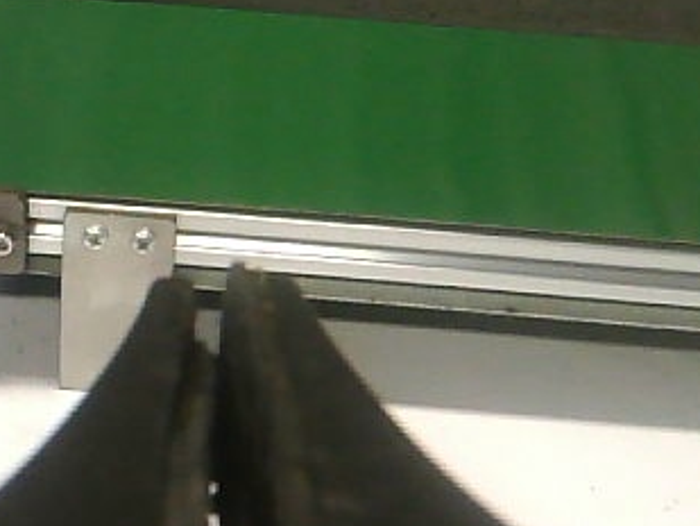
Checking: how far is the spot at (288, 463) from my camera right now? Roughly is fine.
=> 84 millimeters.
Which one's further back, the spot at (574, 164) or the spot at (451, 35)?
=> The spot at (451, 35).
What's the camera depth reading for the spot at (628, 259)? Roughly is fine.
=> 349 millimeters.
Distance, the spot at (574, 164) to the spot at (451, 35)? Roughly is fine.
=> 99 millimeters.
